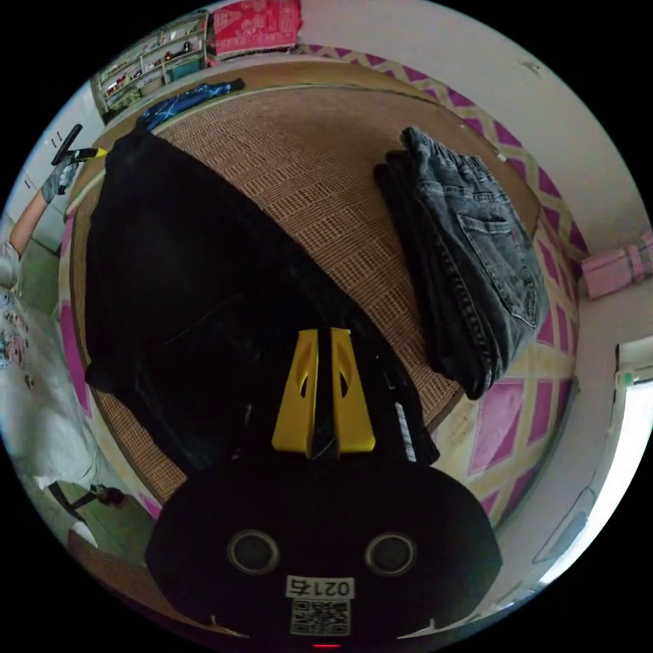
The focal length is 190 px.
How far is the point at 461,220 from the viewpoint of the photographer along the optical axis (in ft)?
0.697

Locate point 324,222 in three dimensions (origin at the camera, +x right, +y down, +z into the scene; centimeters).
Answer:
(0.1, -16.6, 27.0)

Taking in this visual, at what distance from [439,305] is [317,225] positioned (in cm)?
21.2

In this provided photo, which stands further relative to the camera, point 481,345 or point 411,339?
point 411,339

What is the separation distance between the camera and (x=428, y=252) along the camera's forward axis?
237mm

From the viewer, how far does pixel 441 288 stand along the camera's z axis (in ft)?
0.759

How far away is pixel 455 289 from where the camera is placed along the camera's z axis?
21.3 centimetres

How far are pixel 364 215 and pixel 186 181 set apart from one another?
330 millimetres

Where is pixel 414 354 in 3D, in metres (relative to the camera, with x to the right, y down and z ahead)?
(0.133, 0.036, 0.263)

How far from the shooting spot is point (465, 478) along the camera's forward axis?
264mm

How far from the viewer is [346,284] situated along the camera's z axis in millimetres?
261

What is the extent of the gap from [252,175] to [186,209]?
13.3 cm

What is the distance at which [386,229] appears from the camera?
0.941ft

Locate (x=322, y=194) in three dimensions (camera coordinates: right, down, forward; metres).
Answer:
(-0.002, -0.229, 0.279)

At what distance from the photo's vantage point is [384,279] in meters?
0.272

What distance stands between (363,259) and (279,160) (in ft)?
0.871

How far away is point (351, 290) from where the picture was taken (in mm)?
261

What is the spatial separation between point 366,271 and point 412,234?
9.8 centimetres

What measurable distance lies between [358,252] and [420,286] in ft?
0.348
